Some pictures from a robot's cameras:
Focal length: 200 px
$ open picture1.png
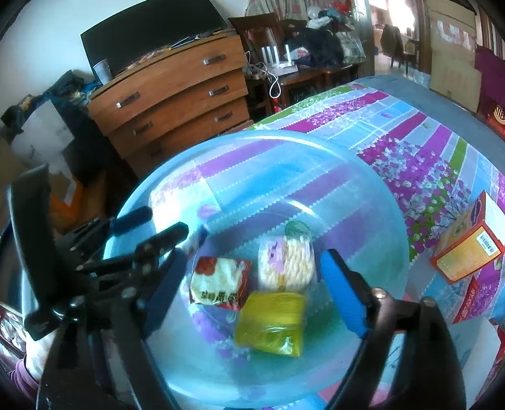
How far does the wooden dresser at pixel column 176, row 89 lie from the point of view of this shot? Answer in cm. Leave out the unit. 74.6
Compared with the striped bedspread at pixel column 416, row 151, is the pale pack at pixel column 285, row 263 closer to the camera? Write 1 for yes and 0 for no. 1
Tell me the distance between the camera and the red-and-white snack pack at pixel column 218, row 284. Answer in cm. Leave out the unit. 25.1
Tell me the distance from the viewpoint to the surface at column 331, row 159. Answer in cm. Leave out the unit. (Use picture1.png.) 25.4
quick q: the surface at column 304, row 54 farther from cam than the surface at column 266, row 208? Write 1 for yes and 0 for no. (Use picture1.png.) 1
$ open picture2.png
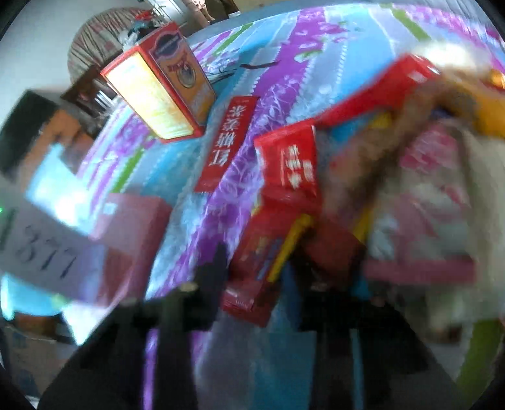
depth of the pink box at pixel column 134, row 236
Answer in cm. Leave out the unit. 15.8
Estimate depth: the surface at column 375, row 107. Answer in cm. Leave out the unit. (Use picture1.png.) 52.7
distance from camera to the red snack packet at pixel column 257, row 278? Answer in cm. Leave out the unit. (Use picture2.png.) 9.9
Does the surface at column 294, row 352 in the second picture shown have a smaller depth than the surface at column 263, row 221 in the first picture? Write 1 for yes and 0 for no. 1
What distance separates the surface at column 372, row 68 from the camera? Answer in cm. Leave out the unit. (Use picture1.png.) 188.3
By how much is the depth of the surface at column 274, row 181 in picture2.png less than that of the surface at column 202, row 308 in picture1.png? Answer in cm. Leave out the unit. 13.6
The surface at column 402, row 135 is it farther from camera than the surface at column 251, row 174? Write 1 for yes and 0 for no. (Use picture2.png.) 0
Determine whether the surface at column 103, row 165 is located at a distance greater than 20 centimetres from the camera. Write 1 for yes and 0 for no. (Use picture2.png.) 1
